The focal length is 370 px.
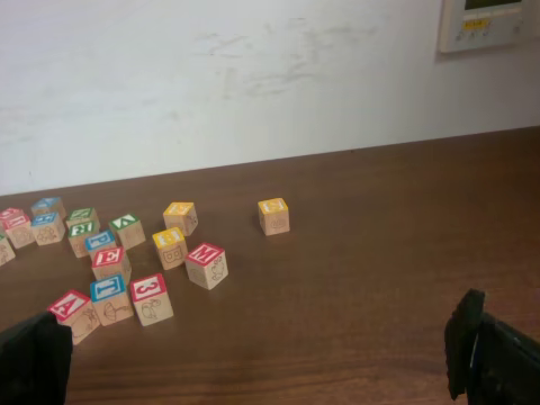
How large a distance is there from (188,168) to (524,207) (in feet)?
1.559

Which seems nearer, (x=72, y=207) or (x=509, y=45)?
(x=72, y=207)

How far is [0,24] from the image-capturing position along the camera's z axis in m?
0.481

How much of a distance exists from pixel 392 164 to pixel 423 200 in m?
0.115

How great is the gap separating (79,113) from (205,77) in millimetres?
209

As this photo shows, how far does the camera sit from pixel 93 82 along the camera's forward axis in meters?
0.534

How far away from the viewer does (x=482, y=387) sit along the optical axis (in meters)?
0.088

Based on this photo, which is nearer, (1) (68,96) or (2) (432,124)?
(1) (68,96)

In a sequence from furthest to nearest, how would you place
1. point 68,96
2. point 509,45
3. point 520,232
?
point 509,45
point 68,96
point 520,232

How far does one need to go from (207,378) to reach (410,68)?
0.534 m

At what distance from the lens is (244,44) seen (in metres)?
0.536

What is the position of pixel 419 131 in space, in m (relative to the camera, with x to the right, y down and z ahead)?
(0.252, -0.122, 0.641)

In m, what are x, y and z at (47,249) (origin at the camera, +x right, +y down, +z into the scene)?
(-0.286, 0.060, 0.445)

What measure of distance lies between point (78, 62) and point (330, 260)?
45.8 cm

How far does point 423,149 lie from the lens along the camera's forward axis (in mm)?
618

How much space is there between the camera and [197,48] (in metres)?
0.530

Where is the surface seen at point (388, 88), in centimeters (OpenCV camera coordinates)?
(18.8, -18.3, 59.8)

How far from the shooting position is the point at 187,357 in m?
0.293

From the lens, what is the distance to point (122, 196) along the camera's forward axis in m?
0.561

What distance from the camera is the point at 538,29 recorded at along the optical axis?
57.2 centimetres

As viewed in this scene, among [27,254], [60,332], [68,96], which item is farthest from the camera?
[68,96]

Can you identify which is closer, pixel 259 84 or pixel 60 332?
pixel 60 332

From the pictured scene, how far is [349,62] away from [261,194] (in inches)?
9.71
